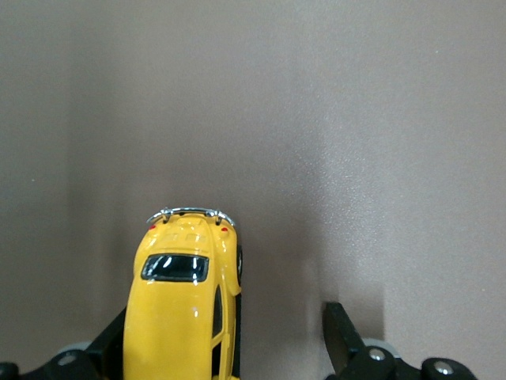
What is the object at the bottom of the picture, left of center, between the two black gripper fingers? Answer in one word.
Car
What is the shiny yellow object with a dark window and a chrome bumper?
It is a toy car.
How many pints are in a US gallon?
8 pints
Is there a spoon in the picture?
No, there isn't.
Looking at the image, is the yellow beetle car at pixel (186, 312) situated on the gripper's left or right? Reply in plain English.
Left, judging by the image.
